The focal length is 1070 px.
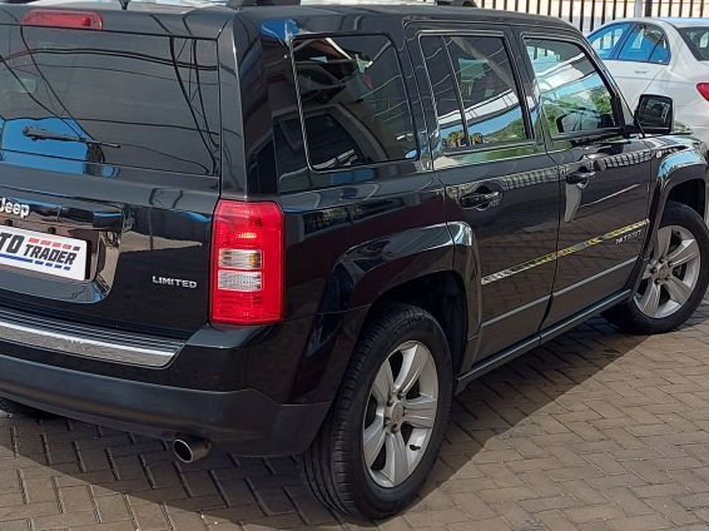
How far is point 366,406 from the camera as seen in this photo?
12.3 ft

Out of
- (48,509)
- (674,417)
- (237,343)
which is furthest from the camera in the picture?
(674,417)

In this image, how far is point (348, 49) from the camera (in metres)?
3.75

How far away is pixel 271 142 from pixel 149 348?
75 cm

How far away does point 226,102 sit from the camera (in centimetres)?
328

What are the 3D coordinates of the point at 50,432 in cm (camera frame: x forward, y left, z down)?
(466, 132, 72)

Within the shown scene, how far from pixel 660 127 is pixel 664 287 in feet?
3.34

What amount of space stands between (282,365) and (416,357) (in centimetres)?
75

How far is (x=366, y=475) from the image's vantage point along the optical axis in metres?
3.81

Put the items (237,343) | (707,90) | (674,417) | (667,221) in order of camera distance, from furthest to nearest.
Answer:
(707,90)
(667,221)
(674,417)
(237,343)

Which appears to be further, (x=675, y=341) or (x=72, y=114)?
(x=675, y=341)

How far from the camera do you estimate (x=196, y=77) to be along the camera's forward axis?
3.33 meters

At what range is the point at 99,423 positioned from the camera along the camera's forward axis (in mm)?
3566

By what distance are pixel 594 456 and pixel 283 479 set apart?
133 centimetres

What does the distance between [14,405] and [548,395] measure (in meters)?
2.51

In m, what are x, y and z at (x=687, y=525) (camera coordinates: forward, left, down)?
(4.01, -1.23, 0.96)

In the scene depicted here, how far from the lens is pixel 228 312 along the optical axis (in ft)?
10.9

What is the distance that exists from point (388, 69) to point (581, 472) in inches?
72.5

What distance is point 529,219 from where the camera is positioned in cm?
457

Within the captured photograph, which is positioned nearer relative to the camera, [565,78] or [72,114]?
[72,114]

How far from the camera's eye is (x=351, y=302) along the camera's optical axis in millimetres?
3560

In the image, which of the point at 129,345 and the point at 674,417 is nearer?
the point at 129,345

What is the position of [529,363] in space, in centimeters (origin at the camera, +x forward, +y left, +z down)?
(574, -93, 52)
